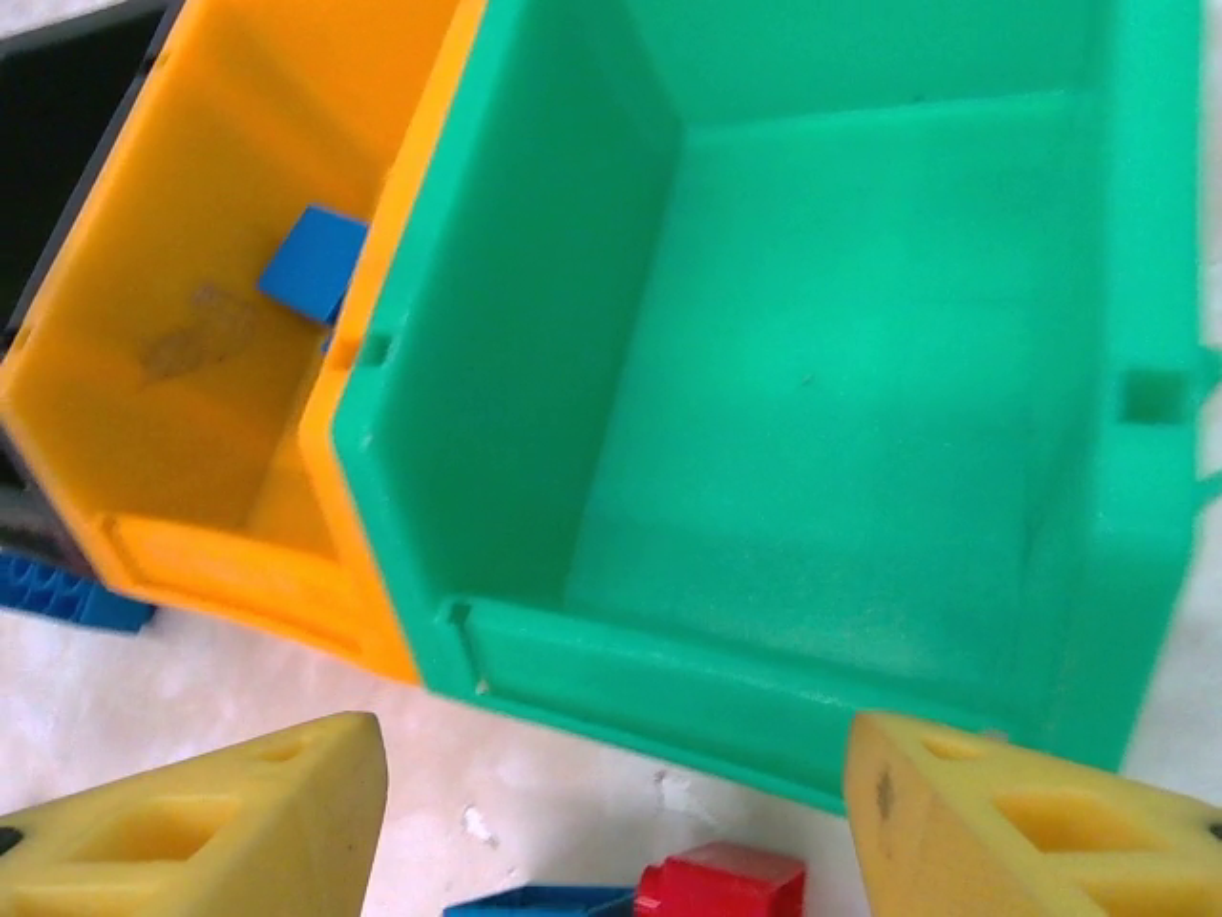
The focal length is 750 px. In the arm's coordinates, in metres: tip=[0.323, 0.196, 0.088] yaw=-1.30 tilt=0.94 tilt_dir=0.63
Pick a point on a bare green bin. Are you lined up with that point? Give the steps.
Bare green bin: pixel (764, 688)
Where the gripper would land if it went straight down: (720, 759)
Error right in the image ~ 0.010 m
Error up in the image ~ 0.011 m
Image right, in the arm's axes = (cos(yaw), sin(yaw)) = (cos(-1.30), sin(-1.30)) = (0.267, -0.964)
Image up, in the arm's axes = (-sin(yaw), cos(yaw)) = (0.964, 0.267)
Move = error right * image right + error up * image up = 0.010 * (0.267, -0.964) + 0.011 * (0.964, 0.267) = (0.013, -0.007) m
Target = tip + move = (0.323, 0.196) + (0.013, -0.007) = (0.336, 0.189) m
Length of the move = sqrt(0.013**2 + (-0.007)**2) = 0.015 m
Lined up (within 0.02 m)? 0.015 < 0.02, so yes
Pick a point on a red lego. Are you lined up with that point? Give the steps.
Red lego: pixel (722, 885)
Where the gripper would land if it went straight down: (720, 759)
Error right in the image ~ -0.002 m
Error up in the image ~ -0.019 m
Image right, in the arm's axes = (cos(yaw), sin(yaw)) = (cos(-1.30), sin(-1.30)) = (0.267, -0.964)
Image up, in the arm's axes = (-sin(yaw), cos(yaw)) = (0.964, 0.267)
Move = error right * image right + error up * image up = -0.002 * (0.267, -0.964) + (-0.019) * (0.964, 0.267) = (-0.019, -0.003) m
Target = tip + move = (0.323, 0.196) + (-0.019, -0.003) = (0.304, 0.193) m
Length of the move = sqrt((-0.019)**2 + (-0.003)**2) = 0.019 m
Lined up (within 0.02 m)? 0.019 < 0.02, so yes
